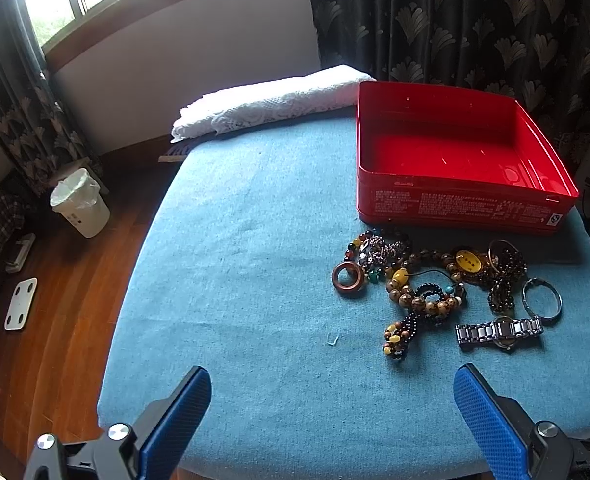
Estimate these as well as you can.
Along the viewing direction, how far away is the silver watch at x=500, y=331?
I'd say 0.202 m.
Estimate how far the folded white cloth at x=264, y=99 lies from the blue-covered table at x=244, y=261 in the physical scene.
Estimated: 0.294 m.
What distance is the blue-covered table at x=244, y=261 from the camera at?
About 0.307 m.
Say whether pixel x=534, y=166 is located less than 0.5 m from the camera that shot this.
Yes.
